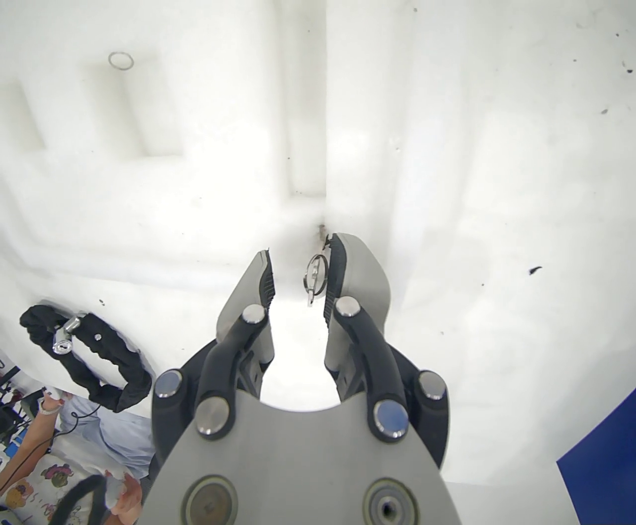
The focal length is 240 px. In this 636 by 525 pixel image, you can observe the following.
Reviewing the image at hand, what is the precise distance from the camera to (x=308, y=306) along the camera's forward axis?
198 millimetres

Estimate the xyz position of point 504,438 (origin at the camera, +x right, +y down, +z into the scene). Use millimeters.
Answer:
(214, 205, 239)

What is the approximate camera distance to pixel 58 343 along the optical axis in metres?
0.25

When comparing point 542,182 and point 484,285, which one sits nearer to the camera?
point 542,182

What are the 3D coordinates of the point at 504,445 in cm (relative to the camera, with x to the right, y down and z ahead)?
(22.2, 22.0, 24.6)

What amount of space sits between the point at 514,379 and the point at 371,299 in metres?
0.20

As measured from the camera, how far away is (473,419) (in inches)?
9.10

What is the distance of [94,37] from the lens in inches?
3.99

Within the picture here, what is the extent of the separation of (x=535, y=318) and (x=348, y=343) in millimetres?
171

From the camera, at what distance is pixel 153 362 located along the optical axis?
302mm

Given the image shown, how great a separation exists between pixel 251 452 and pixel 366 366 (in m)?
0.04

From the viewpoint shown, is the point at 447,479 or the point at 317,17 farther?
the point at 447,479

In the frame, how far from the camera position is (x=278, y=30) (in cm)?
9.4

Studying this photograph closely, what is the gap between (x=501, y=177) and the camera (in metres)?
0.12

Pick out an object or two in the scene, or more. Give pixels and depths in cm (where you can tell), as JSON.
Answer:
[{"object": "white foam block", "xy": [198, 149]}, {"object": "key", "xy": [312, 278]}, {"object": "lock cylinder", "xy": [65, 338], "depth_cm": 25.5}, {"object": "loose little ring", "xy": [121, 60]}]

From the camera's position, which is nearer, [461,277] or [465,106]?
[465,106]

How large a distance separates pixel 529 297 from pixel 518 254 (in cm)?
3.7

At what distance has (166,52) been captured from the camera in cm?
10.3
